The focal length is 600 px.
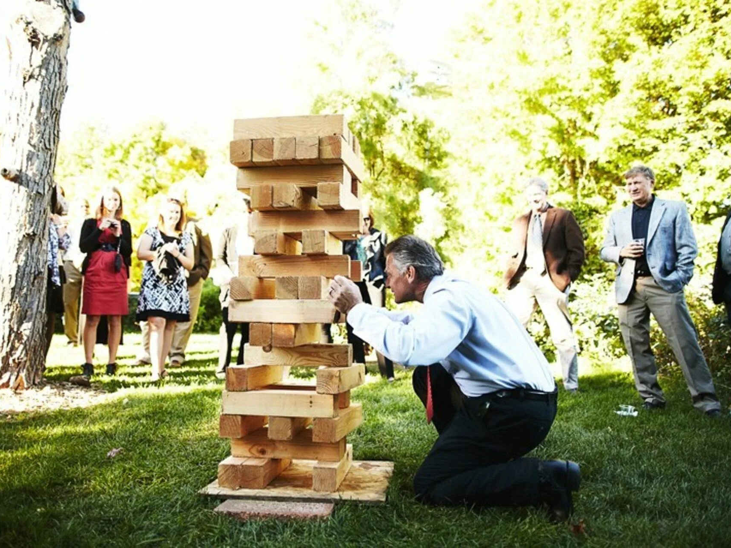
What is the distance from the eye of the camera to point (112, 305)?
6.73 metres

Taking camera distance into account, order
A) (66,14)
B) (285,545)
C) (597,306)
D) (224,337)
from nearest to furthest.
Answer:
(285,545) → (66,14) → (224,337) → (597,306)

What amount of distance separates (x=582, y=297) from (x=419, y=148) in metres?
15.0

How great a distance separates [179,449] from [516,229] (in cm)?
418

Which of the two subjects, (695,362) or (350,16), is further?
(350,16)

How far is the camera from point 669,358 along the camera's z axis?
7.28 metres

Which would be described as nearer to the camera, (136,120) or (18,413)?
(18,413)

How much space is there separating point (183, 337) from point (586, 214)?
747 cm

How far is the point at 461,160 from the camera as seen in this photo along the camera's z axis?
17.1 metres

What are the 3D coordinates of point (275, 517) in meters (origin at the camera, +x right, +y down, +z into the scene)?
(-0.43, 1.18, 2.90)

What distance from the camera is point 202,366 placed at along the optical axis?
8.13m

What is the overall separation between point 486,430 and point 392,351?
28.0 inches

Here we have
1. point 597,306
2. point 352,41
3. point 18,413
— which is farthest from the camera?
point 352,41

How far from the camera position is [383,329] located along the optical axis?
2864mm

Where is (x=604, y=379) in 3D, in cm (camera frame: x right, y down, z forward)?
(272, 120, 688)

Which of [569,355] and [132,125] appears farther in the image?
[132,125]

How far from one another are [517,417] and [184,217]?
5.38 meters

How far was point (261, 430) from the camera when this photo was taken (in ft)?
11.2

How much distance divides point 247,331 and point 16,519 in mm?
4271

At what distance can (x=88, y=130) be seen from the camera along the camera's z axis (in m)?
34.6

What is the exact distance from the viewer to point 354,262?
3488 mm

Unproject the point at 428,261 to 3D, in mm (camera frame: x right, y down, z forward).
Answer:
(331, -68, 3164)

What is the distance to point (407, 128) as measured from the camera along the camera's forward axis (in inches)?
881
